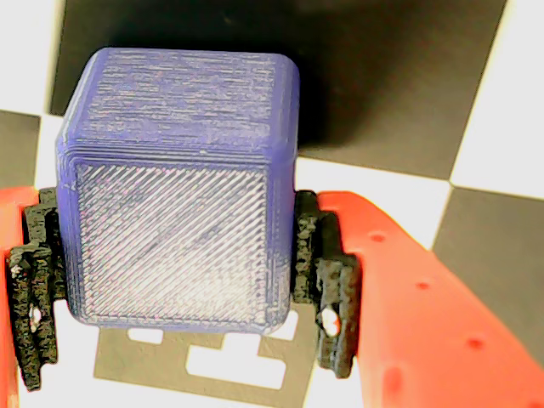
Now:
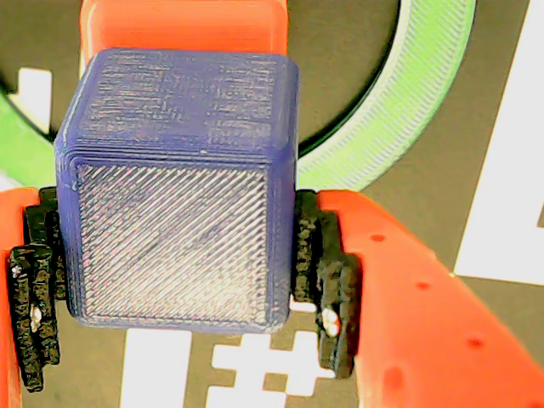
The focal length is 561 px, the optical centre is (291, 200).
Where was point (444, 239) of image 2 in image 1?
out of view
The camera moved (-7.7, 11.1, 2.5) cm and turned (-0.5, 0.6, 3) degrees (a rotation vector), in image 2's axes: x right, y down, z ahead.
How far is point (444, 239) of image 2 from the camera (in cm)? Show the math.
In image 1: out of view, so can't triangulate
Depth by eye ≈ 9.5 cm
